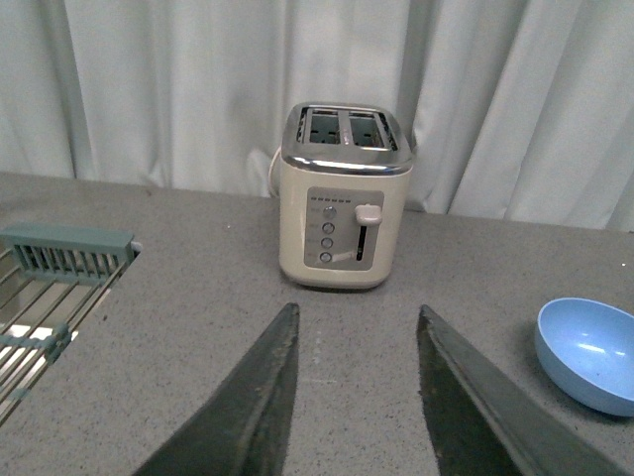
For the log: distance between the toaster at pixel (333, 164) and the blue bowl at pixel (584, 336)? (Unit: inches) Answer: 14.0
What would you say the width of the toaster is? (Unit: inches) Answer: 5.6
